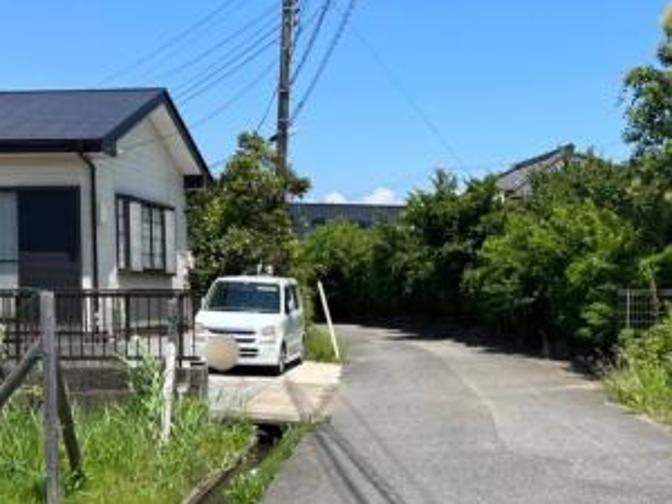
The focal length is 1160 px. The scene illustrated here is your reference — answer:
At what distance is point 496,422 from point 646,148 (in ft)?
23.7

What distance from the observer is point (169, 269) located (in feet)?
71.1

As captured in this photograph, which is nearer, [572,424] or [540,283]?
[572,424]

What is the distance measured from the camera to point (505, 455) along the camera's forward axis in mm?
10309

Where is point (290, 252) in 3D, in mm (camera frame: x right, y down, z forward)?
(-989, 11, 25501)

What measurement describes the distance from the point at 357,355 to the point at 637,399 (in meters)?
12.3

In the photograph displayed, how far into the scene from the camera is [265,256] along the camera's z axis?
24771mm

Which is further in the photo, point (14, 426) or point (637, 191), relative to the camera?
point (637, 191)

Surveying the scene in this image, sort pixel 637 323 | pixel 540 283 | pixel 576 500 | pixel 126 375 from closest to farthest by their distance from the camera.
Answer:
pixel 576 500 → pixel 126 375 → pixel 637 323 → pixel 540 283

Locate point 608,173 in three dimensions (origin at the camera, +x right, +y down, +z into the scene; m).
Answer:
(6.21, -1.79, 26.41)

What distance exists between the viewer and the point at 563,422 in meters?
12.6

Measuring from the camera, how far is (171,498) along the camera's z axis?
868 cm

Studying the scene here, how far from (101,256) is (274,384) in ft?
10.4

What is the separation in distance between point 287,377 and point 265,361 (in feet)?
1.68

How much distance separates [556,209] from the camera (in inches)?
922

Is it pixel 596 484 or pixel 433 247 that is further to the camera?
pixel 433 247

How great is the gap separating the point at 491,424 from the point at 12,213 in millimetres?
8416

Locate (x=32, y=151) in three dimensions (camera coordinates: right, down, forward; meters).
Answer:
(-4.21, -1.38, 16.71)

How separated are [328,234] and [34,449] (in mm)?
39625

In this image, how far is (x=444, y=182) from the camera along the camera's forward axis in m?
33.2

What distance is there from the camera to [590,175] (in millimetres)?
27541

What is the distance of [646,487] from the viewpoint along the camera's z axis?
8.57 meters

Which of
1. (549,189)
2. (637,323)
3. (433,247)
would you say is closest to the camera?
(637,323)
